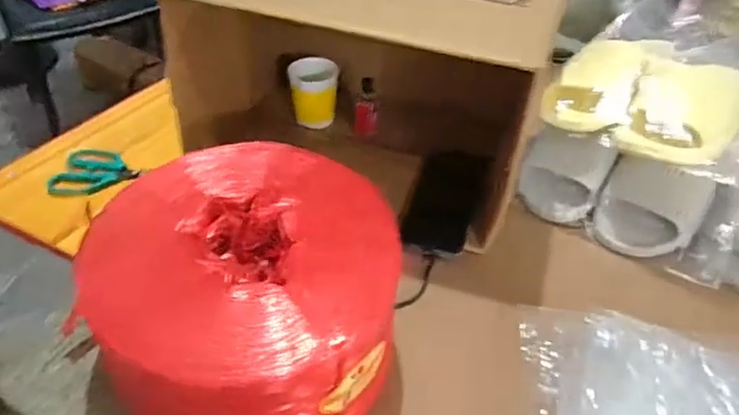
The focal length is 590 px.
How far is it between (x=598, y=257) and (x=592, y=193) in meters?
0.079

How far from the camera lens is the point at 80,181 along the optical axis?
0.813 m

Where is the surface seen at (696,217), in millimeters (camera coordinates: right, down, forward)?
(386, 10, 682)

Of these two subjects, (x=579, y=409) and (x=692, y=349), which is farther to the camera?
(x=692, y=349)

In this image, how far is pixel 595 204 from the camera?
2.376 feet

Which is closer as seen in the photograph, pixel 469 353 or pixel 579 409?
pixel 579 409

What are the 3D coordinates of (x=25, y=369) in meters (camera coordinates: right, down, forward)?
(-0.316, 0.148, 0.562)

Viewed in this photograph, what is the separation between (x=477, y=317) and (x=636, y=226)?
0.242 meters

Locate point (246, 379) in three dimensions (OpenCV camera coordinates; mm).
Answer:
(-97, 135, 477)

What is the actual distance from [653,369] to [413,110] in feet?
1.375

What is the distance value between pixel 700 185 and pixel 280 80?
569mm

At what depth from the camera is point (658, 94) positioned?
0.677 m

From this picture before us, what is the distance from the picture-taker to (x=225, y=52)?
2.467 feet

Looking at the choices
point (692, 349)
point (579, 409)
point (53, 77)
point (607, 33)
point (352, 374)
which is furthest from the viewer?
point (53, 77)

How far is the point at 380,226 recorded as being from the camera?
1.708ft

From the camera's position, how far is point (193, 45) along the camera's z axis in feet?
2.306

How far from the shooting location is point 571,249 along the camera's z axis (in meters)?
0.728

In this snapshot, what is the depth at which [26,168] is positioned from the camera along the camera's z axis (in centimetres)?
82.5

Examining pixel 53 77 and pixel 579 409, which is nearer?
pixel 579 409

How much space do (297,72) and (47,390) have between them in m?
0.500

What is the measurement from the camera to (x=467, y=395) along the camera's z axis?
1.976 ft

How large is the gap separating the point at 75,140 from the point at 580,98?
0.719 meters

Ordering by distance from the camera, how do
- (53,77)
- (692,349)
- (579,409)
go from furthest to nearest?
(53,77)
(692,349)
(579,409)
